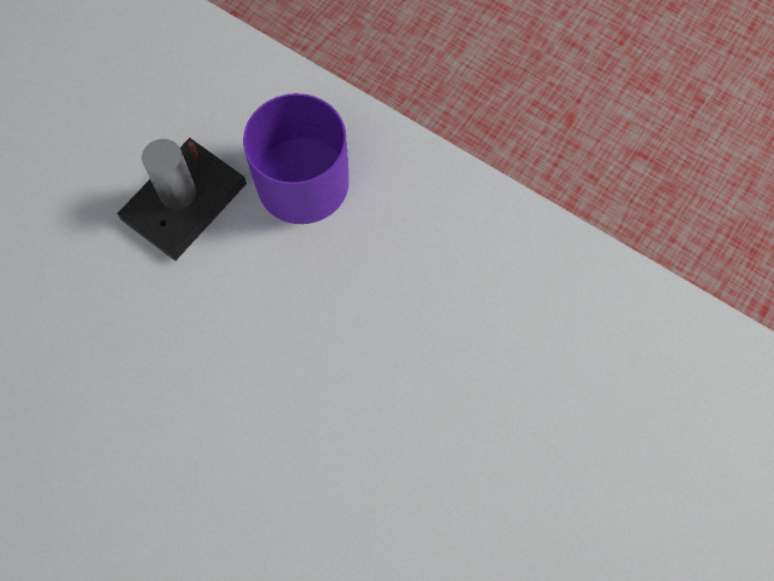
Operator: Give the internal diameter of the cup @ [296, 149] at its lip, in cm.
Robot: 7.2
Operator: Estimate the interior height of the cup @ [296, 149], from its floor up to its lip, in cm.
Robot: 6.2
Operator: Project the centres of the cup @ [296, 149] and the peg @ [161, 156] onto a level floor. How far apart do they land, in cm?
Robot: 9.8
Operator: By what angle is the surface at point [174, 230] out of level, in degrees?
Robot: 0
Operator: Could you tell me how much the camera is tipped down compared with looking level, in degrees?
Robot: 69
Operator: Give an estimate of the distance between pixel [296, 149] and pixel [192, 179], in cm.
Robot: 8.6
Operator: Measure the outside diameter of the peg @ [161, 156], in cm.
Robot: 2.9
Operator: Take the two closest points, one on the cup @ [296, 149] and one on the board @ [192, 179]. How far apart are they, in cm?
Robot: 0.8
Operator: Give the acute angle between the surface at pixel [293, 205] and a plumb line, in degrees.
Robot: 1
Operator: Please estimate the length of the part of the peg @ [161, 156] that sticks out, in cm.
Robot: 5.9
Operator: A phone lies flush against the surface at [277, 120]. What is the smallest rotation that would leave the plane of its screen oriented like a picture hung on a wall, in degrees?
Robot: 0
